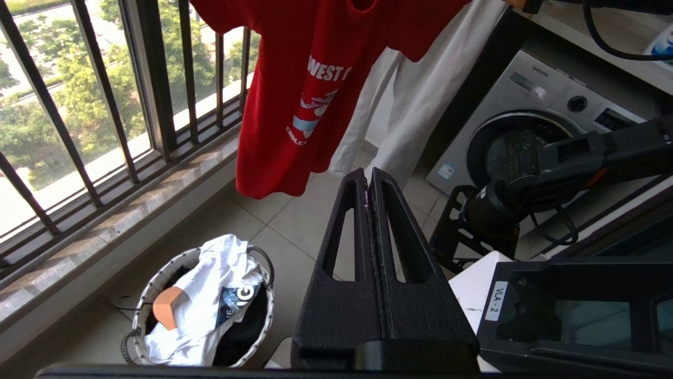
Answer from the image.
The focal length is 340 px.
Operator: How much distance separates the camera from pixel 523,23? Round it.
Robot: 130 centimetres
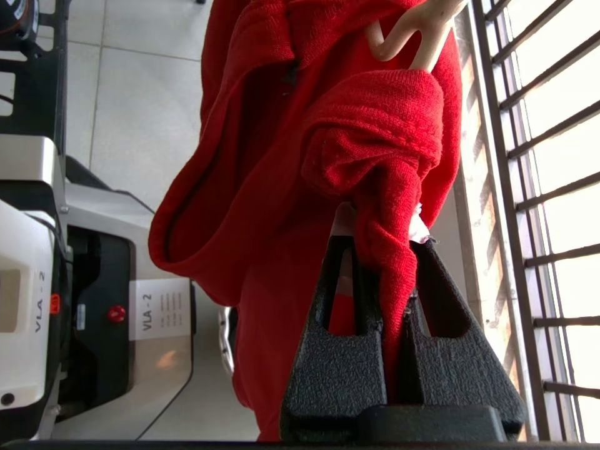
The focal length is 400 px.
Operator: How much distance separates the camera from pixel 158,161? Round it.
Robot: 105 centimetres
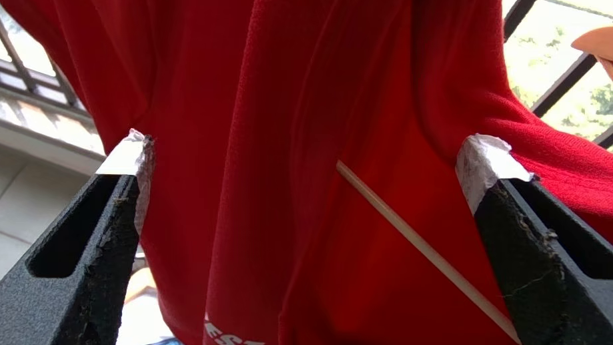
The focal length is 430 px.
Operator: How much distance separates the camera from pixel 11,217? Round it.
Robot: 129 centimetres
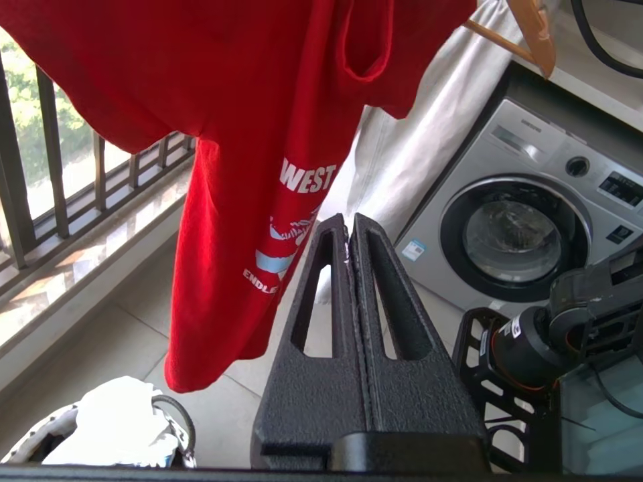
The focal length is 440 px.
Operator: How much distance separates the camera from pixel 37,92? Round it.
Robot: 83 centimetres
